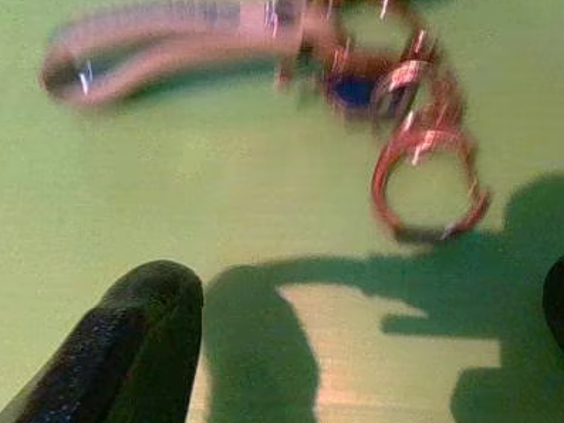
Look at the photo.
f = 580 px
<question>Could you estimate how far pixel (x=502, y=283) is from the camera (mm)?</question>
<answer>105</answer>
<question>From this vantage point, how far off is pixel (x=364, y=71) (mm)?</question>
<answer>115</answer>
<question>Depth to pixel (x=364, y=90), please. Give it in mm.</question>
<answer>115</answer>
<question>How far is pixel (x=223, y=68) from me, looking through this camera (mm)?</question>
<answer>129</answer>
<question>Pixel (x=299, y=341) is how far from the camera (mm)?</question>
<answer>111</answer>
